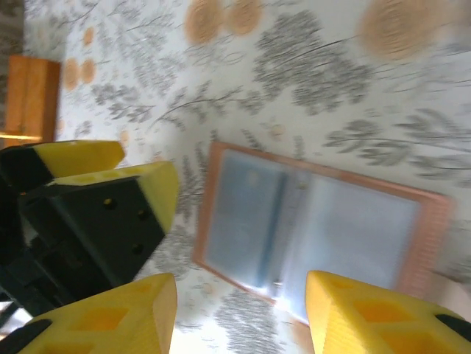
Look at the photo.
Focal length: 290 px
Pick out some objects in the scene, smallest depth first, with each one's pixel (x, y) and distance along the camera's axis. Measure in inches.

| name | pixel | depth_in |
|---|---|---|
| brown wooden box | [413, 279] | 6.2 |
| open brown binder | [266, 220] | 8.2 |
| brown wooden box | [33, 84] | 14.8 |

